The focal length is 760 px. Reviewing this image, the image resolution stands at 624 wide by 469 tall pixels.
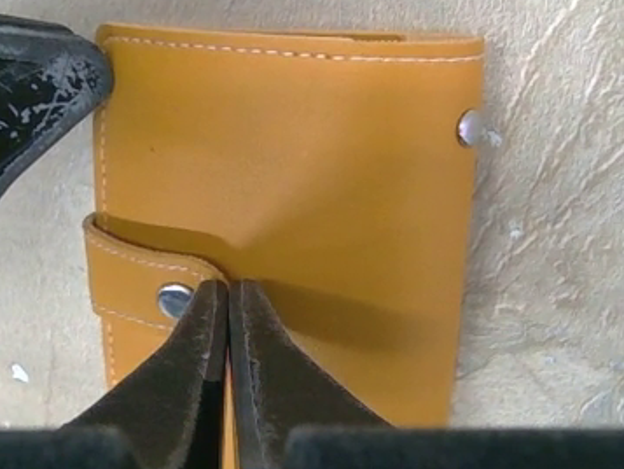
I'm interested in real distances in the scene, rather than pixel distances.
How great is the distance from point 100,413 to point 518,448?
56 mm

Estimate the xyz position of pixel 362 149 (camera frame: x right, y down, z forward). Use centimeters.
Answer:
(0.9, -1.5, 13.7)

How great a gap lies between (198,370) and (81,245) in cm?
10.0

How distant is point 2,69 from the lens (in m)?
0.13

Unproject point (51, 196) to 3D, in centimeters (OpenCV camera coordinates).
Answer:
(-6.4, -0.9, 18.1)

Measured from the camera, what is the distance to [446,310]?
151 mm

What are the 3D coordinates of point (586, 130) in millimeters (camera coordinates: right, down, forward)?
(49, -19, 143)

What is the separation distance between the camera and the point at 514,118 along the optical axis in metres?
0.14

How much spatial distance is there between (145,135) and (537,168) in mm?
76

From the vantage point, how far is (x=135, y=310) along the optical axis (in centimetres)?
16.3

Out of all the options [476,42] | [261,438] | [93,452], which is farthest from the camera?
[476,42]

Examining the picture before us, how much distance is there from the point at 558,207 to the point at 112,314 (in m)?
0.10

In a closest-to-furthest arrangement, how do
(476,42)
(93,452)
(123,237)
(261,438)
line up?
(93,452)
(261,438)
(476,42)
(123,237)

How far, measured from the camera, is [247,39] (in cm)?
13.4

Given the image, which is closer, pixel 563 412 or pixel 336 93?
pixel 336 93

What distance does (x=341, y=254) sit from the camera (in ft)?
0.48

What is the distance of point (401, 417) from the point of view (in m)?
0.16

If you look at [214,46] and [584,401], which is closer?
[214,46]

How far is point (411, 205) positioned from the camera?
14.0 centimetres

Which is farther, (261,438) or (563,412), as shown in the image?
(563,412)

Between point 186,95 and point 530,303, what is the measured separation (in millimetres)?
81

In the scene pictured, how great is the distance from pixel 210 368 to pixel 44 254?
0.11 m

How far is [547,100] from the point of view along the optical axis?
5.60 inches
